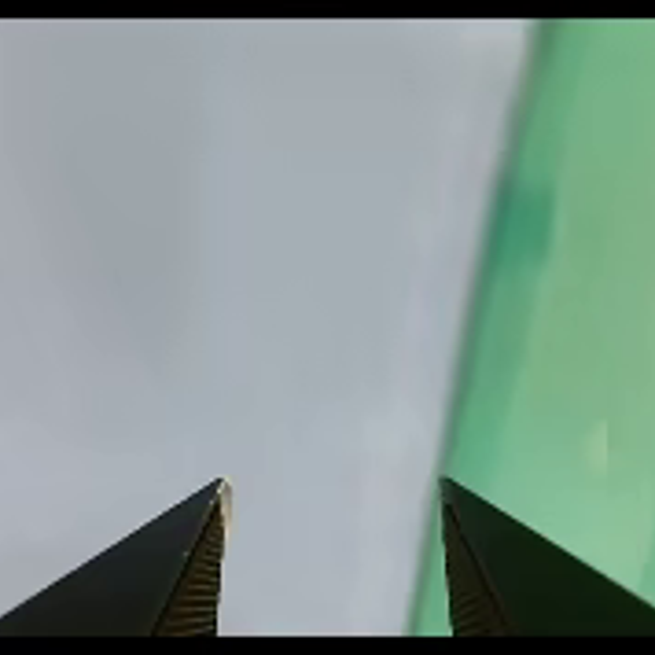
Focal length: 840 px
Question: Report the depth value at point (502, 79). Report lengths in millimetres.
Answer: Approx. 211 millimeters.

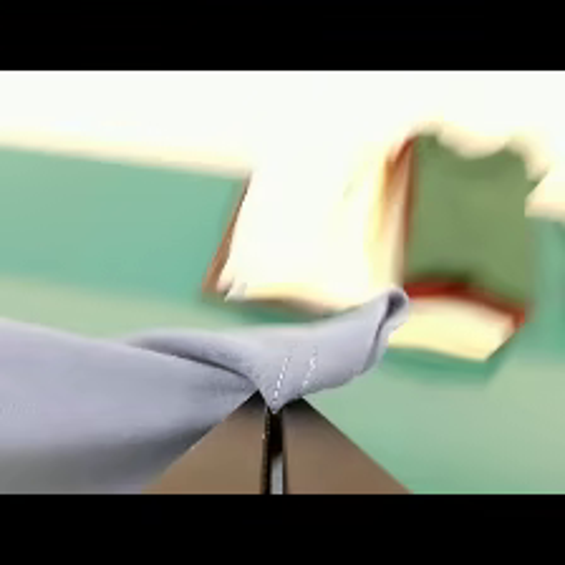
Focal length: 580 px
Question: Report the depth value at point (253, 316). Report lengths in millimetres.
Answer: Approx. 779 millimeters.

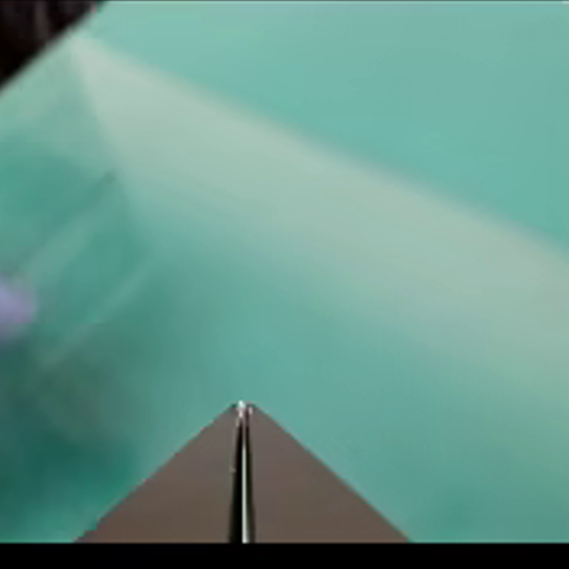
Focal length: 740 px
Question: Report the depth value at point (4, 273). Report lengths in millimetres.
Answer: Approx. 665 millimeters.

